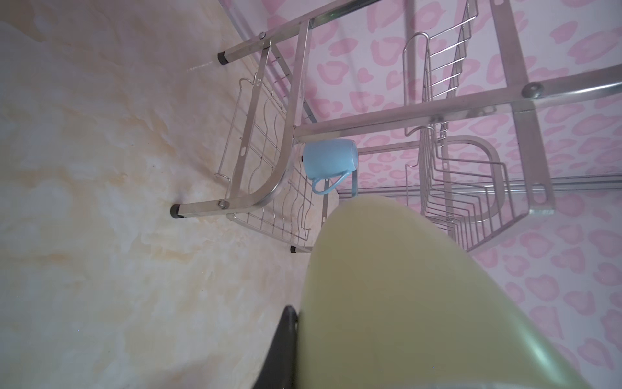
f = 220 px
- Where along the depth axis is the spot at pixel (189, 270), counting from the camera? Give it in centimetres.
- 27 centimetres
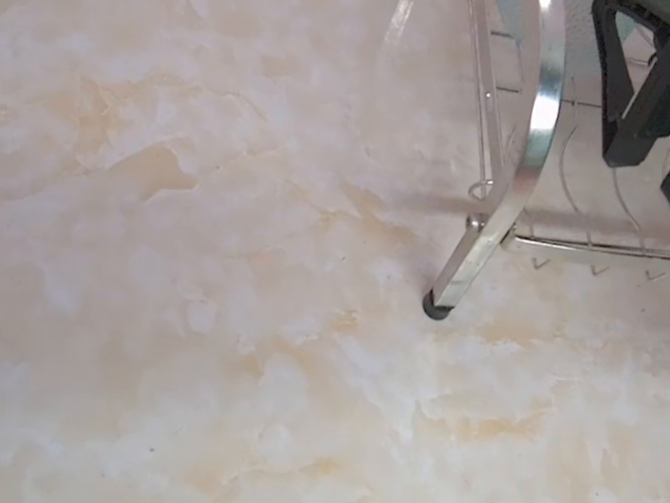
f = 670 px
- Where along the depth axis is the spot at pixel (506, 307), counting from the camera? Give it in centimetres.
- 38 centimetres
